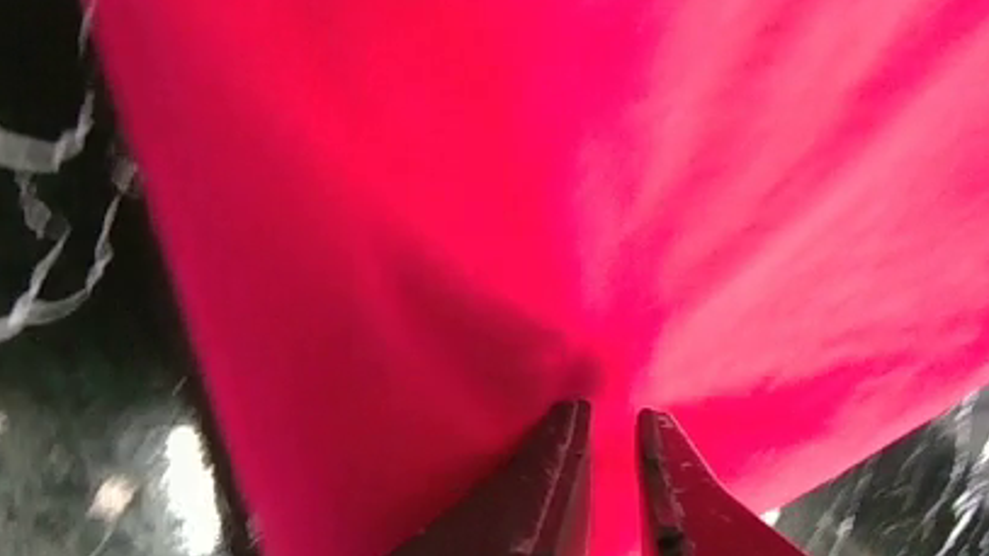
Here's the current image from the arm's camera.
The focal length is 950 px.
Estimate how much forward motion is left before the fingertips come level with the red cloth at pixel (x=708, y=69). 2.6 centimeters
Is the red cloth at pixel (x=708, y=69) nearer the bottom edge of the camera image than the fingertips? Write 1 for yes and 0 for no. 0
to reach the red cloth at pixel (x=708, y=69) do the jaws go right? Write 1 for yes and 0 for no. 1
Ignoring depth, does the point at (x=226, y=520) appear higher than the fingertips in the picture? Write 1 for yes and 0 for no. 0
